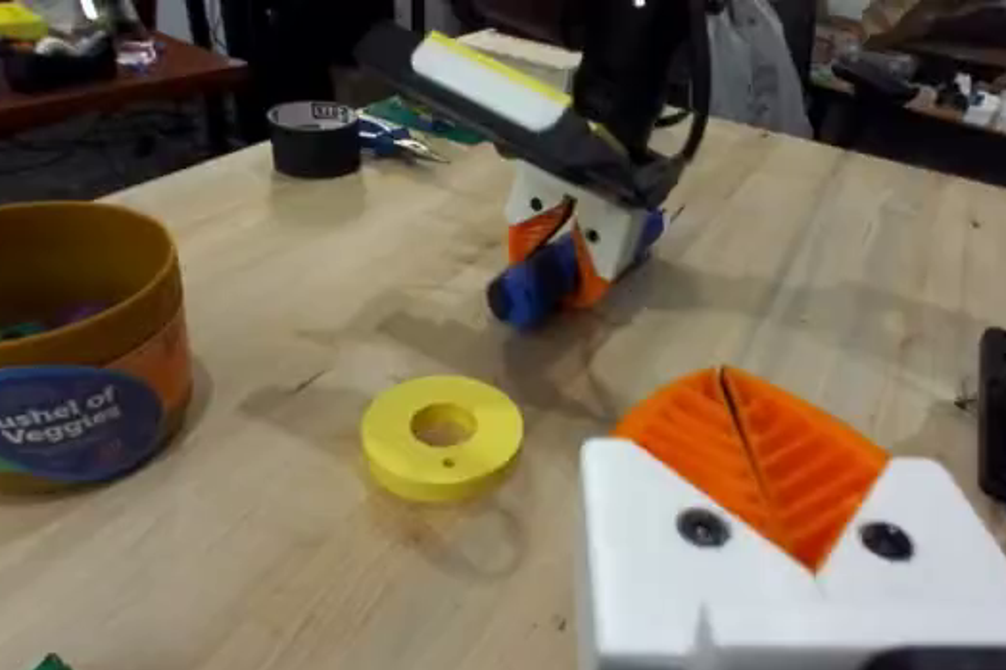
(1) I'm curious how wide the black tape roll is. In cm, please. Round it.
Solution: 8
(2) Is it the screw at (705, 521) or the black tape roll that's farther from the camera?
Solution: black tape roll
